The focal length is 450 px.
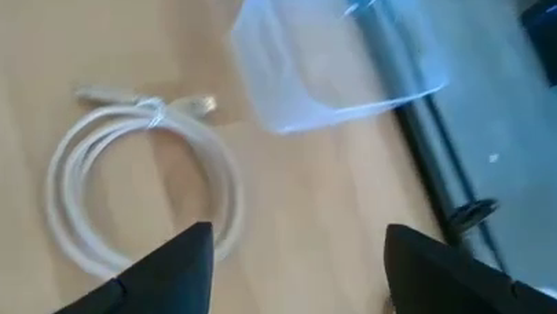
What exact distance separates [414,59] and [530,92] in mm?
2331

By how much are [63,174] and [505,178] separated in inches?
85.11

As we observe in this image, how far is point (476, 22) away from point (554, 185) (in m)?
0.93

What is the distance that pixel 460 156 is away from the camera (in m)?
1.99

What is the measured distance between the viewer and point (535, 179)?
223.4 centimetres

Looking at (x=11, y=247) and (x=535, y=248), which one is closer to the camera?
(x=11, y=247)

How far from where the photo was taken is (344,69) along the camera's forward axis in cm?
50.2

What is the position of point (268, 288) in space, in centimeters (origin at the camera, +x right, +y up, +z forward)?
(-0.9, -11.1, 37.4)

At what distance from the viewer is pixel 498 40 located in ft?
8.10

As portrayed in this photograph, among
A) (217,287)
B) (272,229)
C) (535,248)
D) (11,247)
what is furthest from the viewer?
(535,248)

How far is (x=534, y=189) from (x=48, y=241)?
236.1 cm

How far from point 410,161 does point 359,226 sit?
0.377ft

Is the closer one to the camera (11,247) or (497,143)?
(11,247)

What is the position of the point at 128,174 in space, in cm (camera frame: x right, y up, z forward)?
(-11.7, -1.3, 34.5)

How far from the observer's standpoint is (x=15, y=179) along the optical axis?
303 mm

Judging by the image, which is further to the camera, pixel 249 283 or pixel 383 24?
pixel 383 24

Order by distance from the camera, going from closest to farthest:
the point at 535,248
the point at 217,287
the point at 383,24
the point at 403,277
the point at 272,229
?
the point at 403,277 < the point at 217,287 < the point at 272,229 < the point at 383,24 < the point at 535,248

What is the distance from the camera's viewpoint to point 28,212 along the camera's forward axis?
300mm

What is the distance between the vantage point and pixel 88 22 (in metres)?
0.37

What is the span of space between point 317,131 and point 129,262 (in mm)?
225

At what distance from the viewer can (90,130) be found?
1.115 feet

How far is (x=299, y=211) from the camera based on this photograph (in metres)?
0.41

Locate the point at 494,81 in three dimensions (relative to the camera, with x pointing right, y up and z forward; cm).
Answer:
(109.8, 38.1, 231.9)
